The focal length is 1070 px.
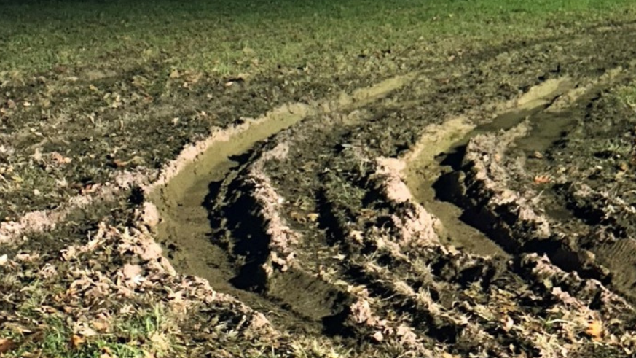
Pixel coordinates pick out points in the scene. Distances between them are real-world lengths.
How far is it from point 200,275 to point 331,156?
2.81 meters

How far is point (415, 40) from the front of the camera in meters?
15.0

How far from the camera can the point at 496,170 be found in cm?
894

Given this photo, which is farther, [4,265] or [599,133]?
[599,133]

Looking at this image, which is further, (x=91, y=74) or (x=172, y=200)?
(x=91, y=74)

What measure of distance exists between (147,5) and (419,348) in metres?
14.1

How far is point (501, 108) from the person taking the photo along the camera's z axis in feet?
37.4

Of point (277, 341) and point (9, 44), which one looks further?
point (9, 44)

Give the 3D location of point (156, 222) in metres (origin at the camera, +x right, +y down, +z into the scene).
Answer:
(-1.20, 0.32, 8.05)

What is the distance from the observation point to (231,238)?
7756mm

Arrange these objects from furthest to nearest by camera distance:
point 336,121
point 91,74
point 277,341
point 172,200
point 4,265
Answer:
point 91,74 > point 336,121 > point 172,200 > point 4,265 > point 277,341

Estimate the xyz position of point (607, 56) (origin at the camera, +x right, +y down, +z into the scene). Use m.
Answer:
(3.70, -1.56, 13.73)

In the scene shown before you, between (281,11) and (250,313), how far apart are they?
1213cm

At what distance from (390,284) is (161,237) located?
205cm

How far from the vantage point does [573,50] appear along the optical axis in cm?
1415

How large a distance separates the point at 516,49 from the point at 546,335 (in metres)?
9.03

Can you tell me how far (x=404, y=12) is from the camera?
57.3 ft

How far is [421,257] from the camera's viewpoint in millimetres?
7086

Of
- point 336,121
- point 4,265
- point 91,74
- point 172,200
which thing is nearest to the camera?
point 4,265

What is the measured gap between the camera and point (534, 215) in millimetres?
7761

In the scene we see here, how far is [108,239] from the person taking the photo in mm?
7454

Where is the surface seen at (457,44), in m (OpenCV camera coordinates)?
(1.91, -1.82, 14.74)

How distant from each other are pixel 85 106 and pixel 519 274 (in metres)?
6.28
